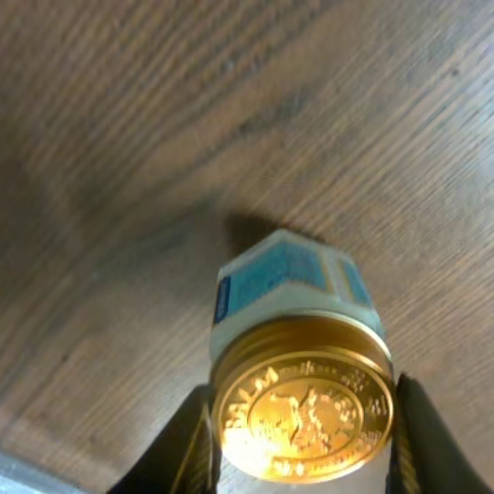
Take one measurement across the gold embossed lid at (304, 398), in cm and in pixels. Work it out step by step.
True size ~ 3.3 cm
Opposite edges: (215, 402), (392, 396)
Size in the image = sqrt((392 - 215)**2 + (402 - 396)**2) = 177 px
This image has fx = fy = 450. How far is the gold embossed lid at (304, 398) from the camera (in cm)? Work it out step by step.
Depth = focal length * true size / size in the image = 450 * 3.3 / 177 = 8.4 cm
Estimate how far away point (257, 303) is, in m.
0.095
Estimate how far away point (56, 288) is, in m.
0.141
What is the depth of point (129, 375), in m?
0.158
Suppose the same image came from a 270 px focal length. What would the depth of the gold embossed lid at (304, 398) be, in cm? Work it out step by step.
Depth = focal length * true size / size in the image = 270 * 3.3 / 177 = 5.0 cm
